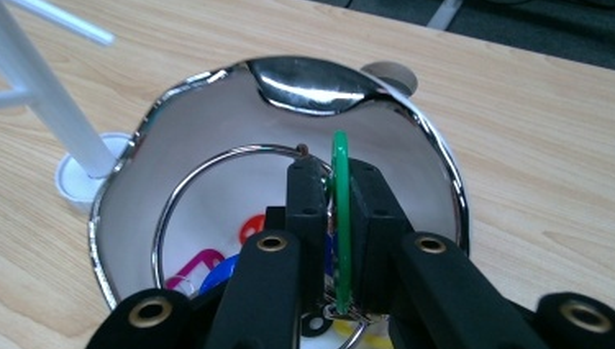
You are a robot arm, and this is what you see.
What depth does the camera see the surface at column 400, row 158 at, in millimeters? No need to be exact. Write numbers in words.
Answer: one hundred forty-five millimetres
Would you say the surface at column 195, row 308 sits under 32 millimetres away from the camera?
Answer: no
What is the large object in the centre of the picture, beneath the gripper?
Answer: It is a bowl with a shiny metallic rim.
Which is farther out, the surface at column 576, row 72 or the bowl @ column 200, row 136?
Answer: the surface at column 576, row 72
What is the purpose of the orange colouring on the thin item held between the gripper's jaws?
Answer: The held item is green, not orange.
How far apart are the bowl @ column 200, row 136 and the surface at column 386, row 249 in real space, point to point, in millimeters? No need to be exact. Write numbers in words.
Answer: one hundred fourteen millimetres
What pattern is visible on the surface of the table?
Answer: A light wood grain.
